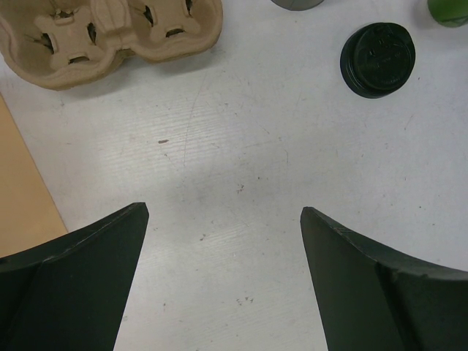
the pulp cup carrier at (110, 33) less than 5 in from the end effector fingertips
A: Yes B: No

B

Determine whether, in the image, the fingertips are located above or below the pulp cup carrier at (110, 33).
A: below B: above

A

